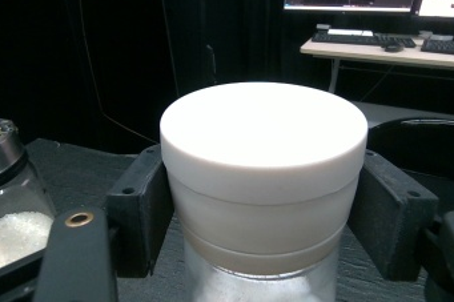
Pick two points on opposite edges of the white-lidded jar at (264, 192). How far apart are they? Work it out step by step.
Real size: about 4.8 cm
Endpoints: (172, 192), (354, 192)
Size in pixels = 354 - 172 = 182 px
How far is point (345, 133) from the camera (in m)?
0.072
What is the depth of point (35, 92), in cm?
116.2
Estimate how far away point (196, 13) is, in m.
1.455
